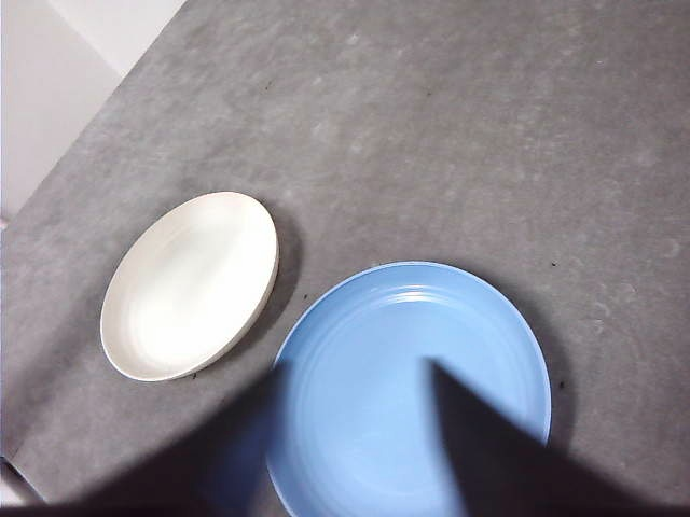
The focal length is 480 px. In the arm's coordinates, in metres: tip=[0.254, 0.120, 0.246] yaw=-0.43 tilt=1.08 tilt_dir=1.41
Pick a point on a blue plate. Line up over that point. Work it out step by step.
Blue plate: pixel (399, 366)
Where the gripper would land: (520, 515)
Offset right in the picture ≈ -0.064 m
Offset up in the picture ≈ 0.097 m
Picture right, in the arm's axes = (cos(yaw), sin(yaw)) = (cos(-0.43), sin(-0.43)) = (0.909, -0.417)
Picture up, in the arm's axes = (-sin(yaw), cos(yaw)) = (0.417, 0.909)
Move = offset right × picture right + offset up × picture up = -0.064 × (0.909, -0.417) + 0.097 × (0.417, 0.909) = (-0.018, 0.115) m
Goal = tip + move = (0.254, 0.120) + (-0.018, 0.115) = (0.236, 0.235) m
Distance to move = √((-0.018)² + 0.115²) = 0.116 m
Lined up before the move (within 0.02 m)? 0.116 ≥ 0.02, so no
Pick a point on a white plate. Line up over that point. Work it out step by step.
White plate: pixel (193, 285)
Where the gripper would land: (520, 515)
Offset right in the picture ≈ -0.271 m
Offset up in the picture ≈ 0.216 m
Picture right, in the arm's axes = (cos(yaw), sin(yaw)) = (cos(-0.43), sin(-0.43)) = (0.909, -0.417)
Picture up, in the arm's axes = (-sin(yaw), cos(yaw)) = (0.417, 0.909)
Move = offset right × picture right + offset up × picture up = -0.271 × (0.909, -0.417) + 0.216 × (0.417, 0.909) = (-0.156, 0.309) m
Goal = tip + move = (0.254, 0.120) + (-0.156, 0.309) = (0.098, 0.429) m
Distance to move = √((-0.156)² + 0.309²) = 0.346 m
Lined up before the move (within 0.02 m)? 0.346 ≥ 0.02, so no
